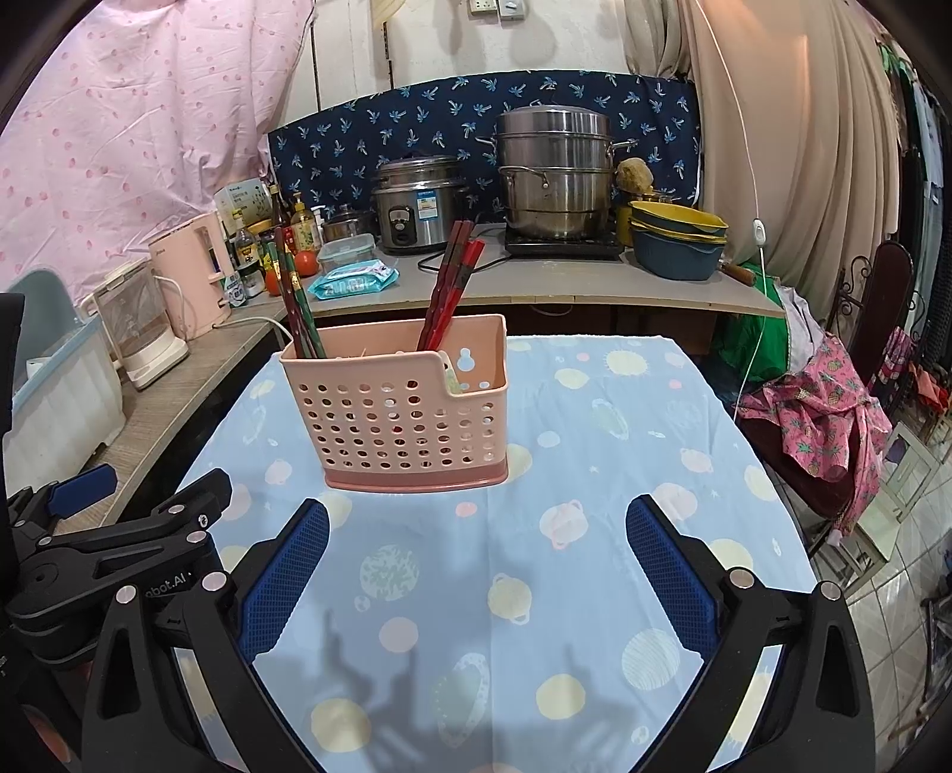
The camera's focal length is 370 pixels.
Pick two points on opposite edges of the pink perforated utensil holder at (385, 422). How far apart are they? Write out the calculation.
Physical span ≈ 16.0 cm
Opposite edges: (391, 321), (402, 492)
Apparent span = sqrt((402 - 391)^2 + (492 - 321)^2) = 171 px
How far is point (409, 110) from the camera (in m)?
0.871
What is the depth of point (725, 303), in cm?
60.9
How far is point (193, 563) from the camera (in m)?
0.079
